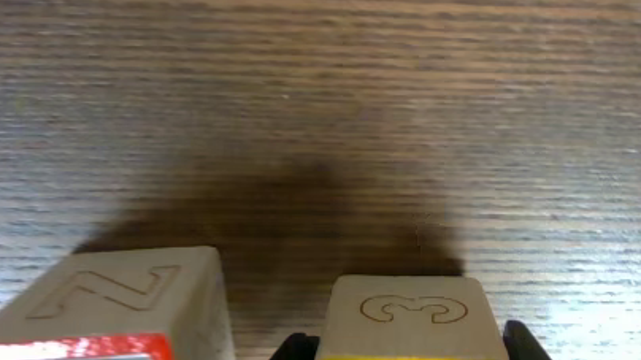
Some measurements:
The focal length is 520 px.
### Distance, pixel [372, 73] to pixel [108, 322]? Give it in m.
0.059 metres.

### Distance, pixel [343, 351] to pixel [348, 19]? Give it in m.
0.057 metres.

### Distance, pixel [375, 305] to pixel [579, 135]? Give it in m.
0.052 metres.

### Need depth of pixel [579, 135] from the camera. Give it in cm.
9.6 centimetres.

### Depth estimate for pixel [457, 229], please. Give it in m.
0.103 metres.

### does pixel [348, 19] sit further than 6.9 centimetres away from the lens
Yes.

